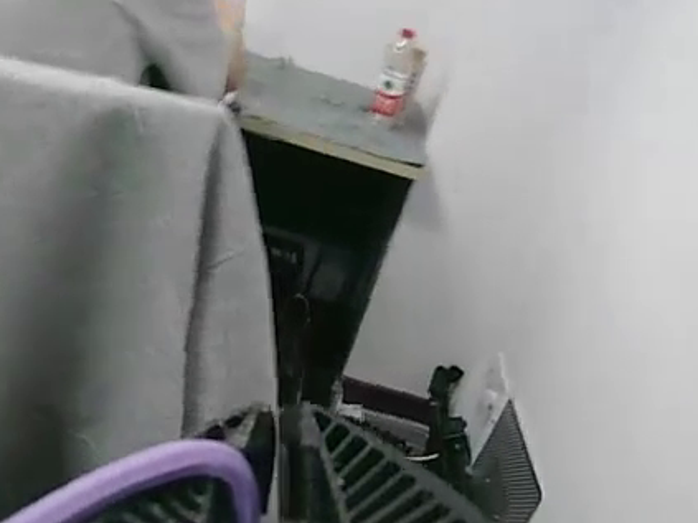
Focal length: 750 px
Prompt: Say the depth of the spot at <586, 386>.
Response: Around 108.1 centimeters

Prompt: Distance of the spot at <419, 274> from the lens?
Response: Around 174.6 centimeters

Prompt: How far does the spot at <22, 287> lie from the point of view of this shot?
Response: Around 59.1 centimeters

Prompt: What's the distance between the spot at <183, 302> and the spot at <22, 287>?
Response: Around 12.8 centimeters

Prompt: How far is the spot at <680, 302> from me, looking through this camera?
Response: Around 90.6 centimeters

Prompt: Tell me the distance from the viewpoint to the spot at <391, 30>.
Response: Around 161.1 centimeters

Prompt: Measure how far the spot at <340, 339> and the spot at <419, 274> are from each other.
Response: Around 27.5 centimeters

